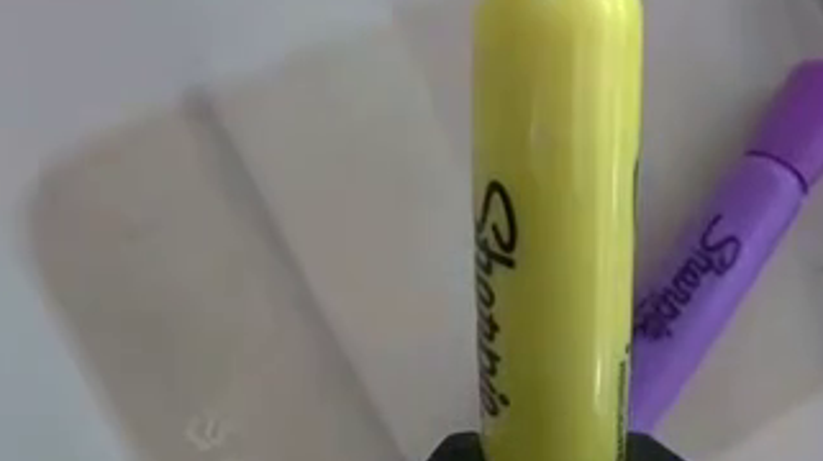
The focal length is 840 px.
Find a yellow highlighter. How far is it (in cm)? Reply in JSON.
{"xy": [552, 321], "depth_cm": 9.6}
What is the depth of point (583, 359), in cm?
9.7
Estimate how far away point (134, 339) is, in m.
0.151
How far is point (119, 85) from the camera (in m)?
0.152
